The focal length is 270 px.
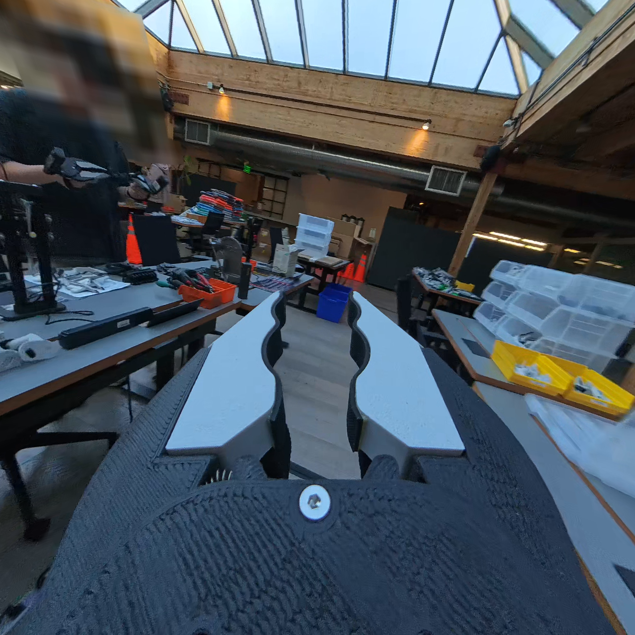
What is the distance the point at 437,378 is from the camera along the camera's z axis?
8.2 centimetres

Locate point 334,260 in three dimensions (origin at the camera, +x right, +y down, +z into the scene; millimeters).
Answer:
(256, -856, 3997)

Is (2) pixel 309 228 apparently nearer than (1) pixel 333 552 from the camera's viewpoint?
No

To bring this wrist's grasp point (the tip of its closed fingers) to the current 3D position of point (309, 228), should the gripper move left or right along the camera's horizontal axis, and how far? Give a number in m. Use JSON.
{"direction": "left", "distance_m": 0.108}

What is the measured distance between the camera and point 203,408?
73 millimetres

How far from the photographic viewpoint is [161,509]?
0.167ft

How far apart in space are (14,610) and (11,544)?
22.4 cm

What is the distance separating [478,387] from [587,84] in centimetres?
387.4

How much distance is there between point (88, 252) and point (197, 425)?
168.3 cm

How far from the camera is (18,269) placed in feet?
2.432

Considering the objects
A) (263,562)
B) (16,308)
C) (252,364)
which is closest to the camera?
(263,562)

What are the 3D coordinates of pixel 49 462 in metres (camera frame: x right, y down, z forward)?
(-1.149, 0.622, 1.143)

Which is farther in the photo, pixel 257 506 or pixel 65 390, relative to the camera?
pixel 65 390

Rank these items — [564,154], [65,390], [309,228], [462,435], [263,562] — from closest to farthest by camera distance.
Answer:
[263,562] < [462,435] < [65,390] < [309,228] < [564,154]

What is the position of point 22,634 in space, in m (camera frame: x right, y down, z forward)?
(-0.784, 0.842, 0.708)

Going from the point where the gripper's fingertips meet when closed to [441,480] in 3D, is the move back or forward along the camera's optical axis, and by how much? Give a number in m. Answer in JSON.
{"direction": "back", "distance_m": 0.096}

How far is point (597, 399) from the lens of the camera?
1.082 m

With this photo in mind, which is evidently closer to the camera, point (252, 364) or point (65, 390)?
point (252, 364)

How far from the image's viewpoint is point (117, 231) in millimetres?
1403

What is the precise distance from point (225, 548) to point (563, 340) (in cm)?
183.3

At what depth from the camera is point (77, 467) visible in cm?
115.3

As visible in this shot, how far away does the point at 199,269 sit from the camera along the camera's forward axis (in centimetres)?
175.9

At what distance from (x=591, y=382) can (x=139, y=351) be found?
1.877m

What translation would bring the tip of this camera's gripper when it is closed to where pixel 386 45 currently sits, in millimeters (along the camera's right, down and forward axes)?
(1245, -4868, 4634)

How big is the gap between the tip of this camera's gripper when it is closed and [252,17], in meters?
7.466

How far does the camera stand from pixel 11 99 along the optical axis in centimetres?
101.6

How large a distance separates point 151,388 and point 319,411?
1093 mm
